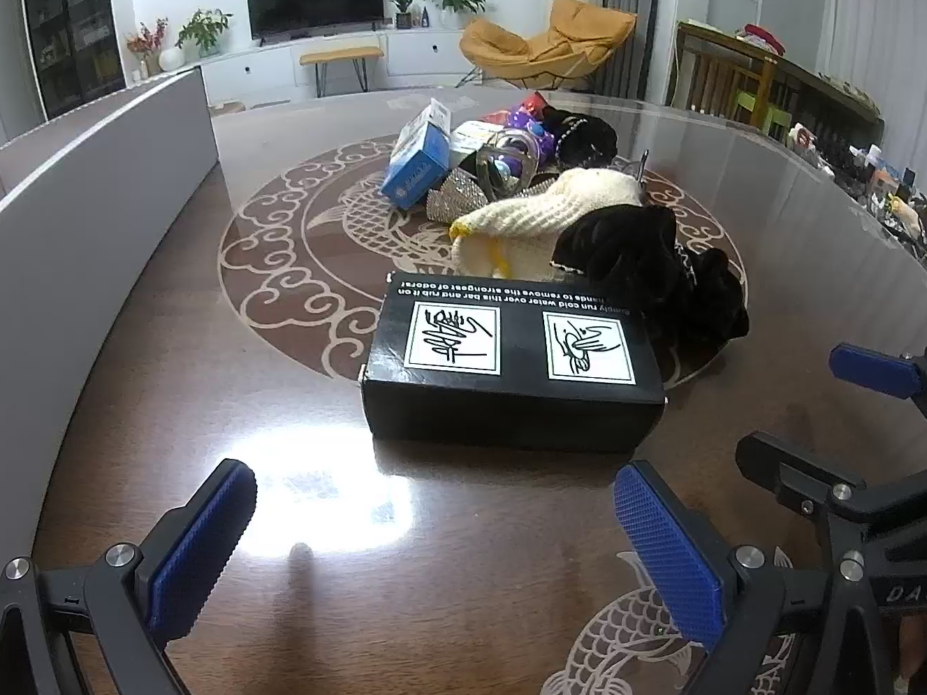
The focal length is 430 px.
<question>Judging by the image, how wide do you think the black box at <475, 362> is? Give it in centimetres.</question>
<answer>5.7 centimetres.</answer>
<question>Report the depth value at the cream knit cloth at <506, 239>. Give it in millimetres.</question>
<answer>173 millimetres.</answer>
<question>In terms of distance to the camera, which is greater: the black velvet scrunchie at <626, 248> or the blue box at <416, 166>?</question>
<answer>The blue box.</answer>
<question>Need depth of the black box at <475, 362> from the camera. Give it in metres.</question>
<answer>0.127 metres.</answer>
